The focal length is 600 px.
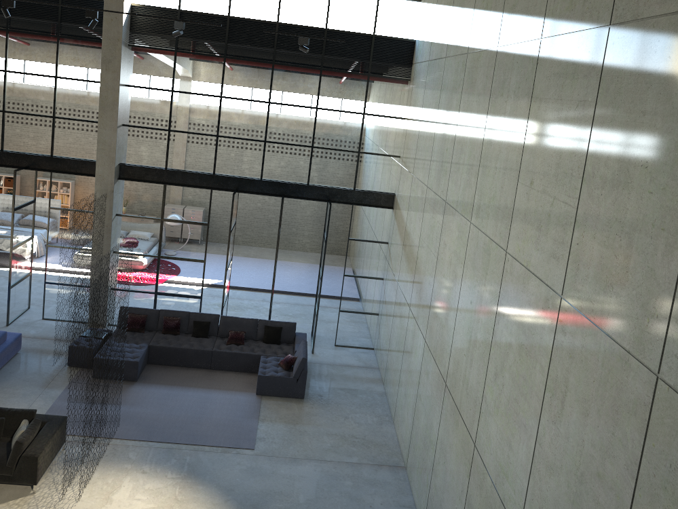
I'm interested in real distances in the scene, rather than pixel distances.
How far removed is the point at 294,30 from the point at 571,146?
9.02m

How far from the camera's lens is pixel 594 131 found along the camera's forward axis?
476 centimetres

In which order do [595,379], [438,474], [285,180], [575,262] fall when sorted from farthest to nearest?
[285,180] → [438,474] → [575,262] → [595,379]

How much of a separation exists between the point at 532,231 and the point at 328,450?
20.8 ft

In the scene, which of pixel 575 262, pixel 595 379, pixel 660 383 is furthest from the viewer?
pixel 575 262

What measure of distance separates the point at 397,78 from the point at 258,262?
909cm

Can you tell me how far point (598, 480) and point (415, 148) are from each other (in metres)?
8.26

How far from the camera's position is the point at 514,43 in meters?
6.71

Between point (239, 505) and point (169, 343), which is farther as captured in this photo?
point (169, 343)

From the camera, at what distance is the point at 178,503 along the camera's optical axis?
9.06m

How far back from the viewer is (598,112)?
4.72m

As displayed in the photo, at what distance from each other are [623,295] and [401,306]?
778 cm

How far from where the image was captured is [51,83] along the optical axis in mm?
12688

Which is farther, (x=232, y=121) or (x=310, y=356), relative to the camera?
(x=310, y=356)

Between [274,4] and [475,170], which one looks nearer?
[475,170]

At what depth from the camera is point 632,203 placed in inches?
165

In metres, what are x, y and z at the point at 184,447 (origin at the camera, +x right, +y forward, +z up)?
(-2.53, 10.30, -3.12)

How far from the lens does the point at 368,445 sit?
11.0 m

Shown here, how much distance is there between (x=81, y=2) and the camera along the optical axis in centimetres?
1225

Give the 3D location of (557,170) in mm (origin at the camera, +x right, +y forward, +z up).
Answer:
(2000, 5403, 765)

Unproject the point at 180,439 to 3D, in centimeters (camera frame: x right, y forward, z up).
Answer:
(-265, 1047, -305)

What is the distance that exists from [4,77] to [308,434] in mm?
9841

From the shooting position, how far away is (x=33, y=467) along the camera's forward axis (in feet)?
28.7
